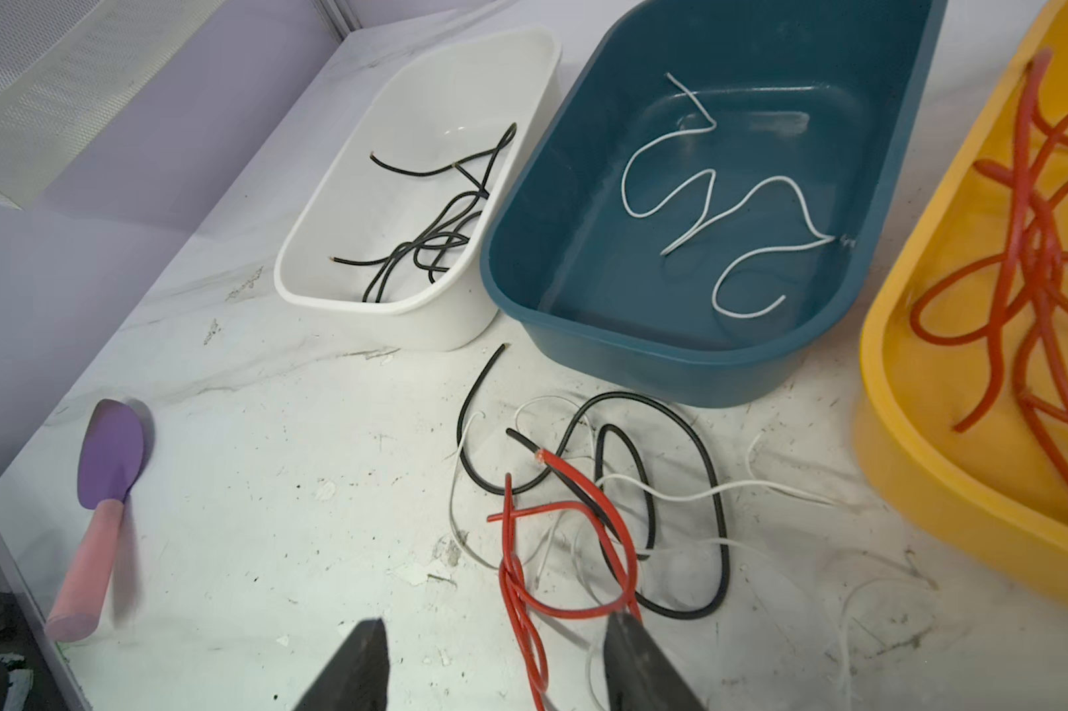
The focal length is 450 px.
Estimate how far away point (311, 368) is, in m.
0.348
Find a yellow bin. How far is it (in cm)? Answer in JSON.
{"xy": [977, 486], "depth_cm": 12.0}
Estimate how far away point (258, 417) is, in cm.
34.5
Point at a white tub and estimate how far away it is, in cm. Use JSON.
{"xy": [443, 111], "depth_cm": 39.8}
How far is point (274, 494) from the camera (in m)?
0.302
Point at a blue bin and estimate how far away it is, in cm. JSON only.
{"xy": [805, 75], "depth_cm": 27.3}
